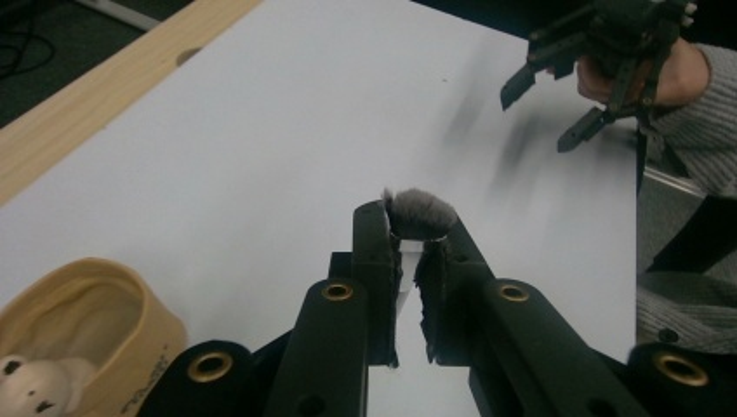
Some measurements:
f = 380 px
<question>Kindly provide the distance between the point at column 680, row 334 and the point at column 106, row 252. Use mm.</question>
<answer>distance from the point at column 680, row 334 to the point at column 106, row 252 is roughly 533 millimetres</answer>
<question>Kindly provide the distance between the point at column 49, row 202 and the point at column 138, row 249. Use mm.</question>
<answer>distance from the point at column 49, row 202 to the point at column 138, row 249 is roughly 90 millimetres</answer>
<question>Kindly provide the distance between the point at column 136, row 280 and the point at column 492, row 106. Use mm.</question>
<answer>distance from the point at column 136, row 280 to the point at column 492, row 106 is roughly 390 millimetres</answer>
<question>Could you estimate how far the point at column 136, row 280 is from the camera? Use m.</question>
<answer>From the lens, the point at column 136, row 280 is about 0.203 metres away.</answer>
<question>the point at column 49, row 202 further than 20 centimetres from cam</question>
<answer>Yes</answer>
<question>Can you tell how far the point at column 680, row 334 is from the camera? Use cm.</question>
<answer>The camera is separated from the point at column 680, row 334 by 37.8 centimetres.</answer>
